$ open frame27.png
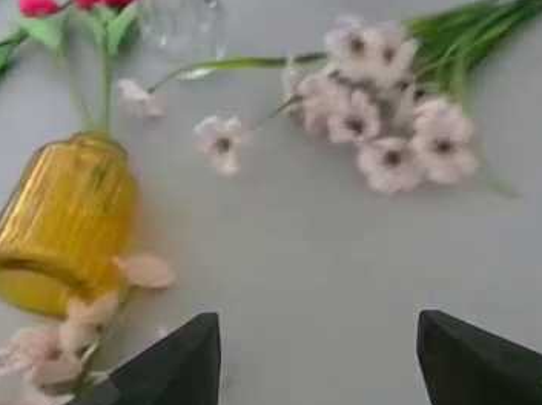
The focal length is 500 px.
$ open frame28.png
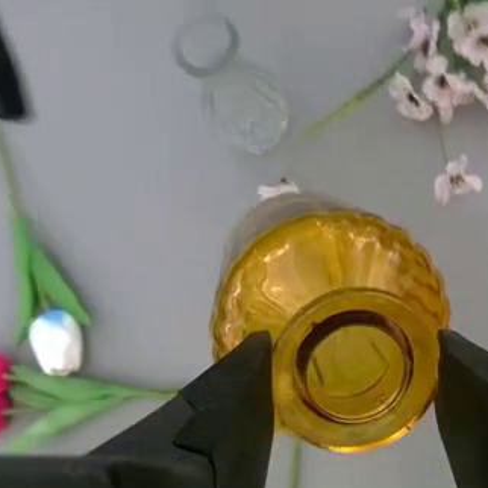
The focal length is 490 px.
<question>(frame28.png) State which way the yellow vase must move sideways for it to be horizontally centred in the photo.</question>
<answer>left</answer>
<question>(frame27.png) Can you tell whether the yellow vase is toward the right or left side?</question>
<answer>left</answer>
